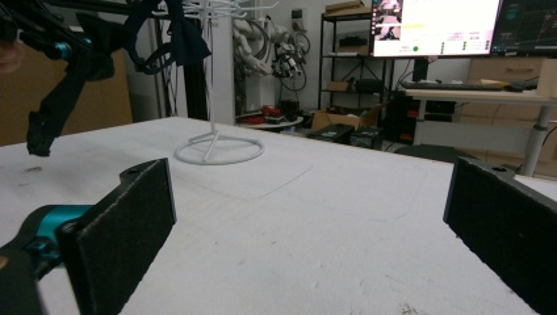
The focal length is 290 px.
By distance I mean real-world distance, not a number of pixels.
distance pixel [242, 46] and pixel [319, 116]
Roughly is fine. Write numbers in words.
Three feet.
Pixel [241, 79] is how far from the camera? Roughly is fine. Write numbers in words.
Ten feet.
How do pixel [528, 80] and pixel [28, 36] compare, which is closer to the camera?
Pixel [28, 36].
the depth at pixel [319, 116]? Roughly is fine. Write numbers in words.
Nine feet.
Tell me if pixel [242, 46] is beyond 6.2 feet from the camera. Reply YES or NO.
YES.
